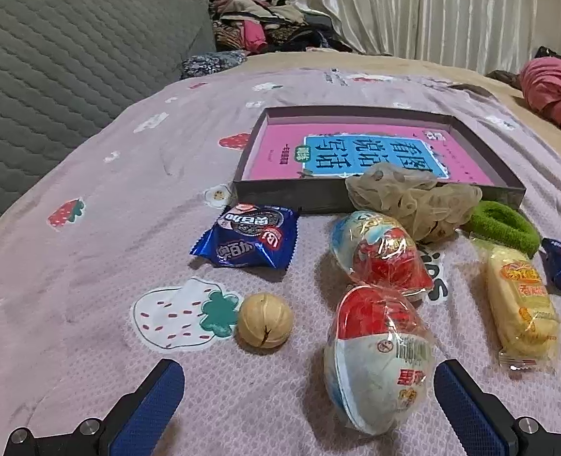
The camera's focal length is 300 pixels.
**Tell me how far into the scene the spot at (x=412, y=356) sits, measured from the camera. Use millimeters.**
108 mm

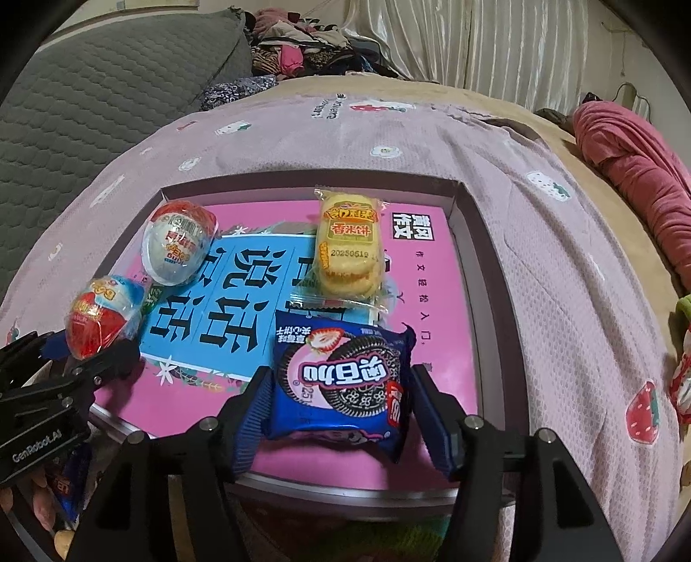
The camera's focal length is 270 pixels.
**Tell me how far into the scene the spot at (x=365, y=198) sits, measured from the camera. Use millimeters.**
179 mm

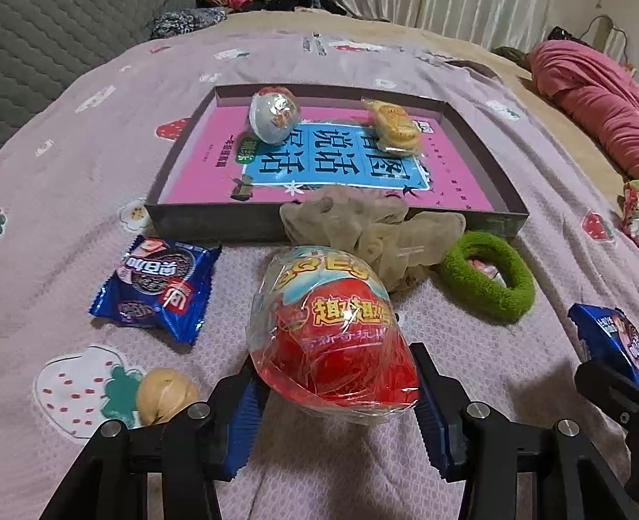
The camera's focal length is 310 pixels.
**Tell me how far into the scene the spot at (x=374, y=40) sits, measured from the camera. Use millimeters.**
739 mm

